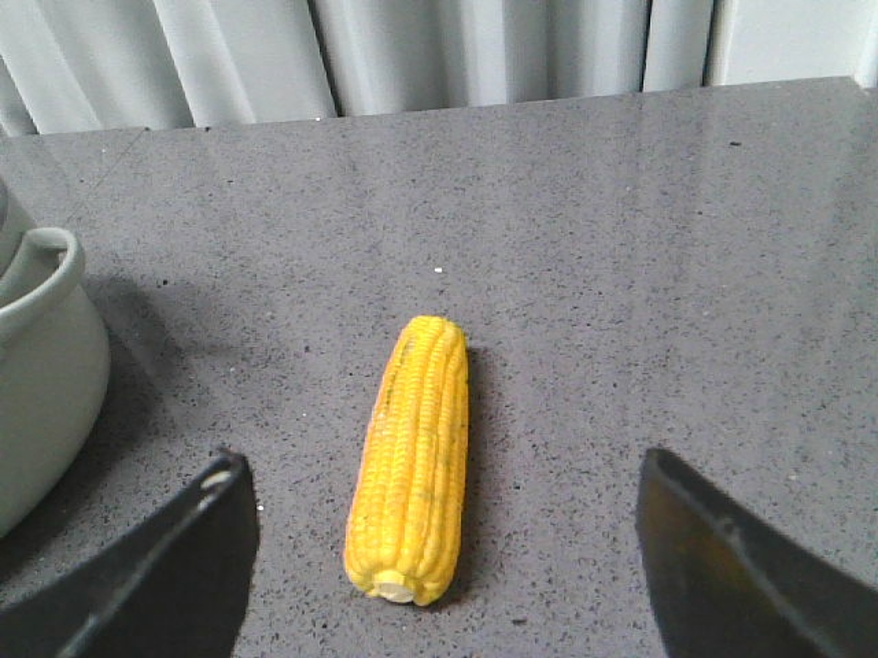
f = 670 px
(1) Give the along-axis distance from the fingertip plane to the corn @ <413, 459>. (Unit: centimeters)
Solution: Approximately 16 cm
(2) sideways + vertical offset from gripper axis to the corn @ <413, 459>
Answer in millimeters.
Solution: 12 mm left and 96 mm down
